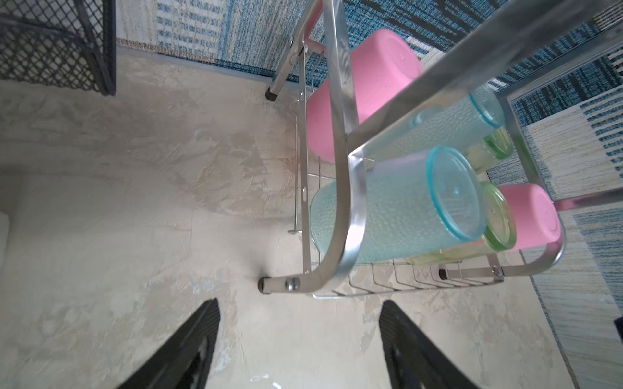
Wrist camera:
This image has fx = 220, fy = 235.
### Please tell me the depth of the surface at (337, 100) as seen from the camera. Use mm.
131 mm

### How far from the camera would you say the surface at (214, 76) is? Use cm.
27 cm

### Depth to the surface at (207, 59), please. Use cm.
29 cm

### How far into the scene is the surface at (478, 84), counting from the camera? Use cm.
8 cm

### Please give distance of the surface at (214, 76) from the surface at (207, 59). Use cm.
3 cm

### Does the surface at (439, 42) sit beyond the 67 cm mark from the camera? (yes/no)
no

